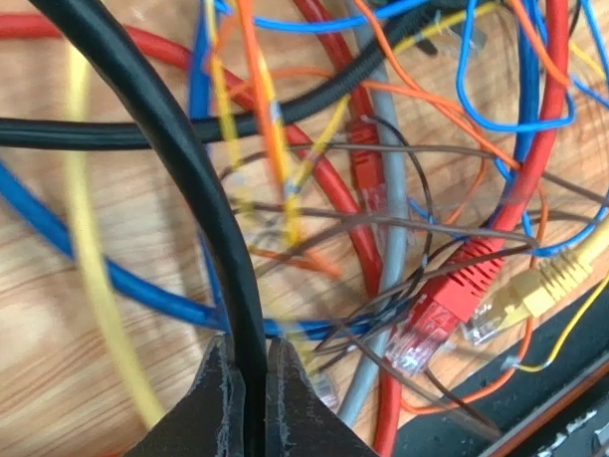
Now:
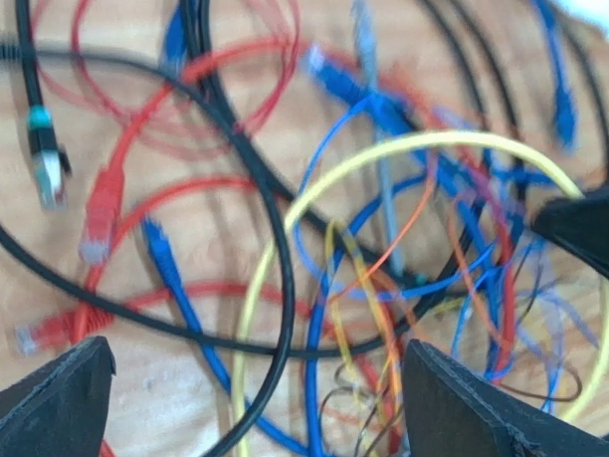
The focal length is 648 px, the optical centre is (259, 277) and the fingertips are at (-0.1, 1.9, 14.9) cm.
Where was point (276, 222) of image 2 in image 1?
out of view
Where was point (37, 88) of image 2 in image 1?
out of view
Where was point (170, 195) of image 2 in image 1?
out of view
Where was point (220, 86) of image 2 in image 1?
out of view
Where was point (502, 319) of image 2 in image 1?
[545, 25]
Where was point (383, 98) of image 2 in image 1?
out of view
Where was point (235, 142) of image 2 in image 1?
out of view
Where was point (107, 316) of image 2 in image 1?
out of view
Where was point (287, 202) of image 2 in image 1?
out of view
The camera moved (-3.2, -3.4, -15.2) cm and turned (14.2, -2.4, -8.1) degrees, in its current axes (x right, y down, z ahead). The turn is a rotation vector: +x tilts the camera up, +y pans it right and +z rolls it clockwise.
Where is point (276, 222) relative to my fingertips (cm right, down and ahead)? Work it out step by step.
Match in image 1: out of view, so can't triangulate
Depth ~ 33.0 cm
Right of the camera = (x - centre x) * depth / focal length = (276 - 259) * 33.0 / 648 = 0.9 cm
Down from the camera = (y - centre y) * depth / focal length = (222 - 277) * 33.0 / 648 = -2.8 cm
Offset = (right, down, depth) - fingertips = (0.9, -2.8, 33.0) - (-0.1, 1.9, 14.9) = (1.0, -4.7, 18.1) cm
Between the fingers? no
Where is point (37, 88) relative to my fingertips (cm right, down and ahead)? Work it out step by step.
Match in image 1: out of view, so can't triangulate
Depth ~ 29.9 cm
Right of the camera = (x - centre x) * depth / focal length = (37 - 259) * 29.9 / 648 = -10.2 cm
Down from the camera = (y - centre y) * depth / focal length = (88 - 277) * 29.9 / 648 = -8.7 cm
Offset = (right, down, depth) - fingertips = (-10.2, -8.7, 29.9) - (-0.1, 1.9, 14.9) = (-10.1, -10.6, 15.0) cm
Between the fingers? no
